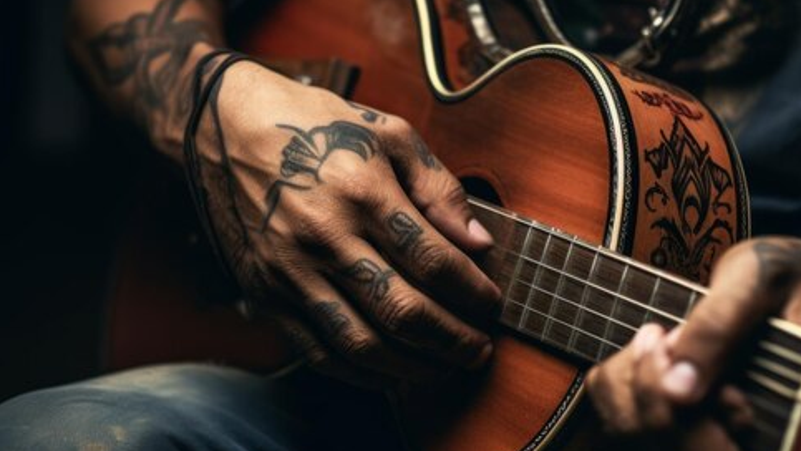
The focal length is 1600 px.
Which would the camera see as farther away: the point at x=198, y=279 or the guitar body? The point at x=198, y=279
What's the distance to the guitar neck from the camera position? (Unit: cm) Roughly 97.8 centimetres
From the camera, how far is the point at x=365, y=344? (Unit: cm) Roughly 107.6 centimetres
